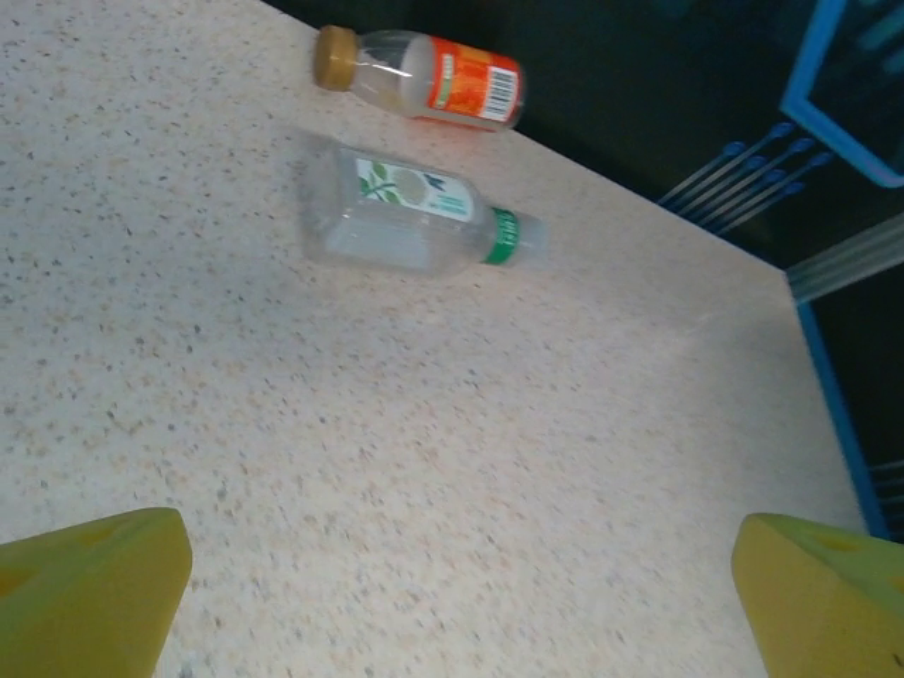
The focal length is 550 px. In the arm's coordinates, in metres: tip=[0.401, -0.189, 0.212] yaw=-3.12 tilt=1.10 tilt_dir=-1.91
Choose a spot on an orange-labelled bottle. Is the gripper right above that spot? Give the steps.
Orange-labelled bottle: pixel (425, 78)
Where the gripper would land: (205, 601)
Error right in the image ≈ 0.064 m
Error up in the image ≈ 0.336 m
Image right, in the arm's axes = (cos(yaw), sin(yaw)) = (cos(-3.12), sin(-3.12)) = (-1.000, -0.022)
Image up, in the arm's axes = (-sin(yaw), cos(yaw)) = (0.022, -1.000)
Move = error right × image right + error up × image up = 0.064 × (-1.000, -0.022) + 0.336 × (0.022, -1.000) = (-0.057, -0.337) m
New position = tip + move = (0.401, -0.189) + (-0.057, -0.337) = (0.344, -0.526) m
Distance to move = √((-0.057)² + (-0.337)²) = 0.342 m
Lined up (within 0.02 m)? 0.342 ≥ 0.02, so no
